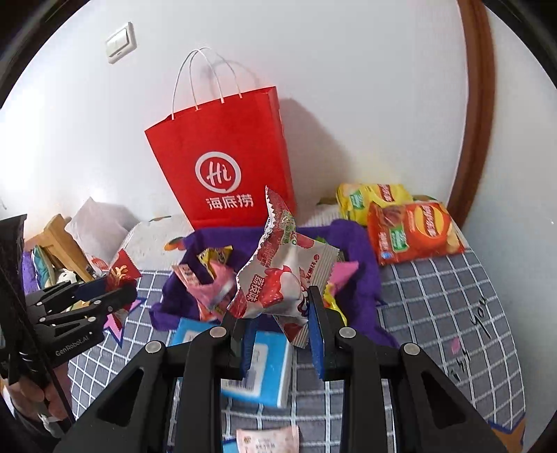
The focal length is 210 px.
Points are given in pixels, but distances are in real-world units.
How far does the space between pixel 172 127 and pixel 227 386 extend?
0.378 meters

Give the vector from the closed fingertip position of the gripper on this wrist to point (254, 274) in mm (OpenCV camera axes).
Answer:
(-14, -19, -33)

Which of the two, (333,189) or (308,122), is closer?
(308,122)

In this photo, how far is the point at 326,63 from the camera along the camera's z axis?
30.2 cm

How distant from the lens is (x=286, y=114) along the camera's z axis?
0.383 metres

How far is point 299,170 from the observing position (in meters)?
0.472

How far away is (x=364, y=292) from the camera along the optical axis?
27.9 centimetres

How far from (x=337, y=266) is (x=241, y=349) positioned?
23.1 cm

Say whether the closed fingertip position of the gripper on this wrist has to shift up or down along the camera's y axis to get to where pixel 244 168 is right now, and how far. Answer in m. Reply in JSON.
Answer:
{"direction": "up", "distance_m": 0.151}

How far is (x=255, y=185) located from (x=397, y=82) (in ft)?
1.208

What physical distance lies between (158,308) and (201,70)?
450 mm

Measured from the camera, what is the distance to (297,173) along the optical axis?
47.7 centimetres

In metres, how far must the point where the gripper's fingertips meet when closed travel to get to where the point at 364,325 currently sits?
0.174

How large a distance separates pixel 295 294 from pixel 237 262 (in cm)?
31.1

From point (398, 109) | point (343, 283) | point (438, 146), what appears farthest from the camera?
point (438, 146)

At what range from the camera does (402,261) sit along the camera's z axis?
0.326 meters

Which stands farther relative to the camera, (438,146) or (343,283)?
(438,146)

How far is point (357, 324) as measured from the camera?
25.8 cm

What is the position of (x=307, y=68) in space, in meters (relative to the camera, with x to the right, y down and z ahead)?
(0.048, -0.320, 0.312)

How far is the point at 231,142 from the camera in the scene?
1.000 ft

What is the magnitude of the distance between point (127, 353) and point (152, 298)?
0.127 meters

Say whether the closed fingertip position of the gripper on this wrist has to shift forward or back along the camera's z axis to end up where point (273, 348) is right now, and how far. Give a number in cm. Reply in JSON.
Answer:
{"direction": "forward", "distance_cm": 9.0}

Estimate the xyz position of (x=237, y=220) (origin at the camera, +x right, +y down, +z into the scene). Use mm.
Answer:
(-91, -35, 423)

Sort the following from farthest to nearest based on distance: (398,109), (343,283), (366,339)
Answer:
(398,109) > (343,283) > (366,339)

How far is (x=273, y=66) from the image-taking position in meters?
0.311

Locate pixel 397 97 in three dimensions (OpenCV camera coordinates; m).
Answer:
(0.239, -0.293, 0.331)

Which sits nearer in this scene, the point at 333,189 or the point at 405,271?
the point at 405,271
